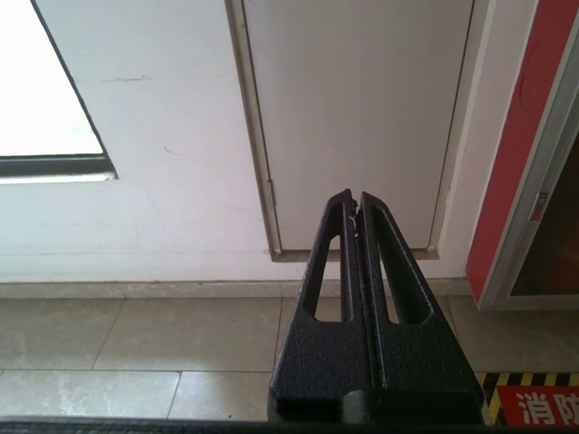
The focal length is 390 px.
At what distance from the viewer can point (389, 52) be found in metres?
0.91

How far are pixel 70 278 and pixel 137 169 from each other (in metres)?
0.63

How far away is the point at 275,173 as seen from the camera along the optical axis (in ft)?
3.80

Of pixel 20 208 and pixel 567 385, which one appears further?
pixel 20 208

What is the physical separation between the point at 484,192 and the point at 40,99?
127.2 centimetres

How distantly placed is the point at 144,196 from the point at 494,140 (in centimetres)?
101.6

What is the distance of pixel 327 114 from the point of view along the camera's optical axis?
102.1 centimetres

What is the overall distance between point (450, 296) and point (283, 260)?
0.62 meters

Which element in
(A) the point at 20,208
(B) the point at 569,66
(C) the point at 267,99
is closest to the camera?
(B) the point at 569,66

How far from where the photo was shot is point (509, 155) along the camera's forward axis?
0.92 metres

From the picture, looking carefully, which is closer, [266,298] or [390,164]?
[390,164]

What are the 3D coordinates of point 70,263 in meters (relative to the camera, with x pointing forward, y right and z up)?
(1.450, -0.781, -0.165)

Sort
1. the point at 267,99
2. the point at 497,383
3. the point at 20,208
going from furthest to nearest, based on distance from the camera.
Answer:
the point at 20,208, the point at 497,383, the point at 267,99

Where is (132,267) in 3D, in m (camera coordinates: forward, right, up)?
(1.438, -0.556, -0.180)

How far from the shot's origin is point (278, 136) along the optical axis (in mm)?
1077

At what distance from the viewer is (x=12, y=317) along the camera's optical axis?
5.000 feet

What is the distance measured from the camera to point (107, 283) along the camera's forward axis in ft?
4.91

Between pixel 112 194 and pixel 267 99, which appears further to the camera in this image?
pixel 112 194

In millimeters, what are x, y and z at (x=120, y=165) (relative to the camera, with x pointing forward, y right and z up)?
(1155, -480, 149)

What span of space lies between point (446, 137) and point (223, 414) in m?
1.02

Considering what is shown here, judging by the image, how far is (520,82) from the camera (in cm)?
85.8

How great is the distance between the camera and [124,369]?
1.31m

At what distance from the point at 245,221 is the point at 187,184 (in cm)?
20.9
